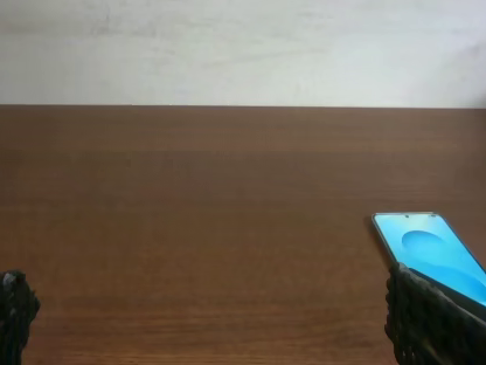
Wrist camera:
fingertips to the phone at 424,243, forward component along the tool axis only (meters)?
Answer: 0.199 m along the approach axis.
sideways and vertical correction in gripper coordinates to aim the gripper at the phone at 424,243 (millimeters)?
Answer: It's 190 mm right and 149 mm down in the gripper's frame.
